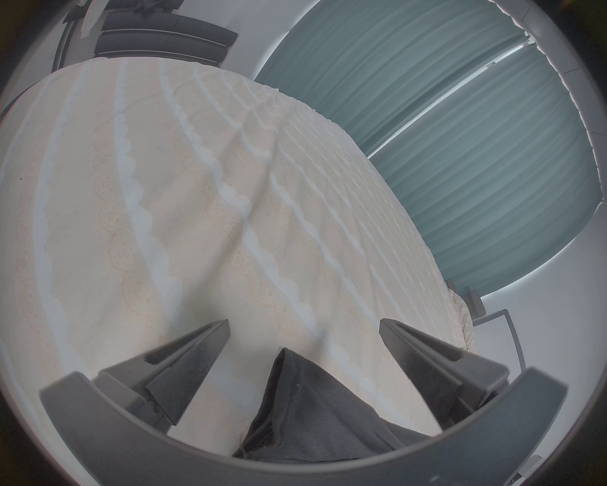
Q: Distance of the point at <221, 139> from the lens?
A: ~16.7 centimetres.
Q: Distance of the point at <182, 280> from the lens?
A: ~8.6 centimetres.
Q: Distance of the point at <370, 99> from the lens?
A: ~100.5 centimetres.
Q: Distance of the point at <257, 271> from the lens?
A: ~12.5 centimetres.
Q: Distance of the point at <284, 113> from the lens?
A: ~35.4 centimetres.
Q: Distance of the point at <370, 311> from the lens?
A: ~20.0 centimetres.
